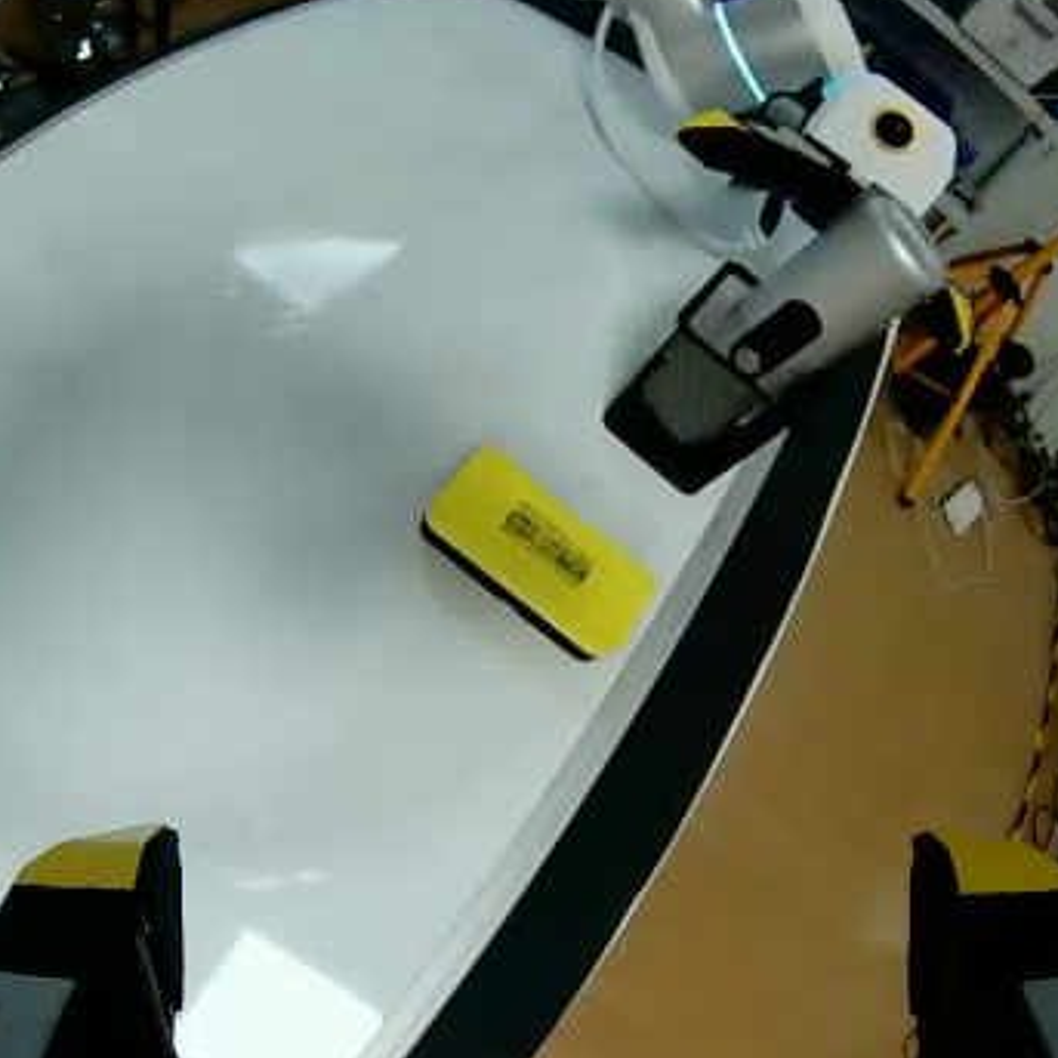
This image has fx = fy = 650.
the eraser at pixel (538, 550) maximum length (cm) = 11.2
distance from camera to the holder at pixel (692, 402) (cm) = 32.5
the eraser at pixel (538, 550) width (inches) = 2.1
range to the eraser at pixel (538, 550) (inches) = 11.9
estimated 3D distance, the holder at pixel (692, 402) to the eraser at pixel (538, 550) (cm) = 11.3
